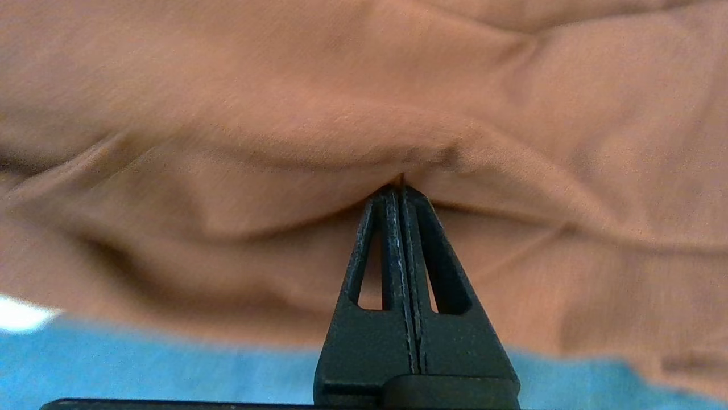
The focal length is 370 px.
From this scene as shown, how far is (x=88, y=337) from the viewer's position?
15.8cm

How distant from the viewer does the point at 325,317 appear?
0.516 feet

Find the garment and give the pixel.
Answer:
[364,124]

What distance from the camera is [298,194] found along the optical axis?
14.8cm
